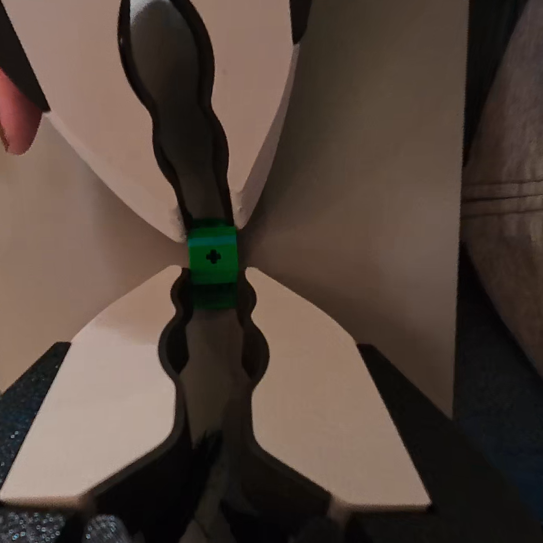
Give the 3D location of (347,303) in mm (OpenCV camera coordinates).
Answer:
(24, 12, 146)

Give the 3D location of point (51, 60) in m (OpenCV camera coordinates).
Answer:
(-0.051, -0.048, 0.094)

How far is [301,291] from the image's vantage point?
146 millimetres

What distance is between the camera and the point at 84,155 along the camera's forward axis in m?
0.11

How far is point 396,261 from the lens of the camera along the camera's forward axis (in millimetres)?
149

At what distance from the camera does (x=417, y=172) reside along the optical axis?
15.8 centimetres

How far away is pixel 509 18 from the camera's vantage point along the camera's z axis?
30.4 centimetres

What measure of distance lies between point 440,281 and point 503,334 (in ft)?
0.46

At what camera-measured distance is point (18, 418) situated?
0.07m

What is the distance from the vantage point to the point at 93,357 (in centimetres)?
8.3

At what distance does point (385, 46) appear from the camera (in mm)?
172

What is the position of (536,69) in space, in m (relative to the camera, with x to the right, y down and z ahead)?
(0.122, -0.093, 0.227)

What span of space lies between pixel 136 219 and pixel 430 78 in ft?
0.39

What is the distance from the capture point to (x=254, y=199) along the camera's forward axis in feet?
0.45
